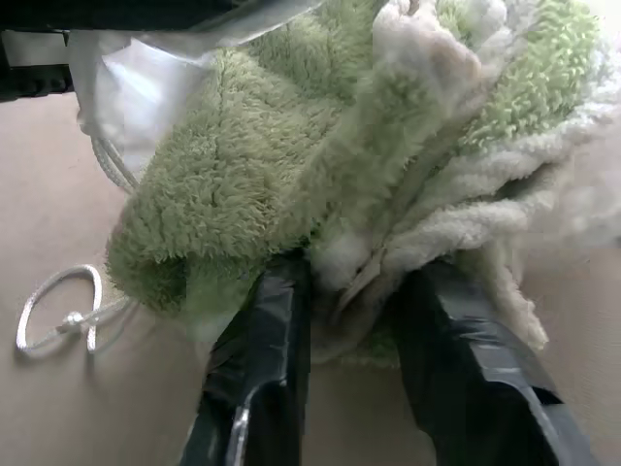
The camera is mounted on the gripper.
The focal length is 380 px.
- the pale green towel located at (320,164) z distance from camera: 0.08 metres
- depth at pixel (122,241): 0.09 metres
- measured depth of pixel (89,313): 0.16 metres
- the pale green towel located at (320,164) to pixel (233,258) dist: 0.03 metres
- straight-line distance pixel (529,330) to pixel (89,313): 0.16 metres
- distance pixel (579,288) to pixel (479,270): 0.04 metres
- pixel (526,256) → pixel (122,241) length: 0.10 metres
